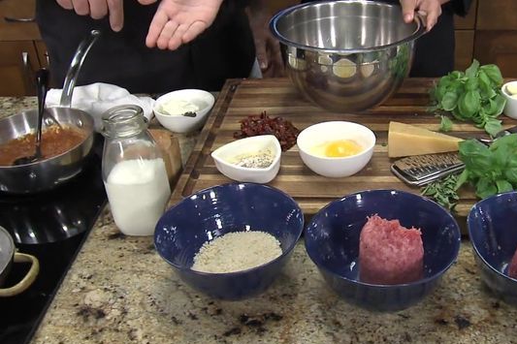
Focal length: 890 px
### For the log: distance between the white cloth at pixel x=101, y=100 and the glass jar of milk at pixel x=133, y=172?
about 292 millimeters

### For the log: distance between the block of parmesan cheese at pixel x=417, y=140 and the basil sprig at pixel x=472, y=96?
about 142 millimeters

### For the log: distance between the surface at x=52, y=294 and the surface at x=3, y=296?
about 55 millimeters

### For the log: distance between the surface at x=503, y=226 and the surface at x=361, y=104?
about 359 millimeters

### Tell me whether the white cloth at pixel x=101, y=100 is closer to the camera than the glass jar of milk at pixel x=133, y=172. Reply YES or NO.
NO

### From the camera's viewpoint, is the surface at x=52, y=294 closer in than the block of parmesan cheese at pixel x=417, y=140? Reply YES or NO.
YES

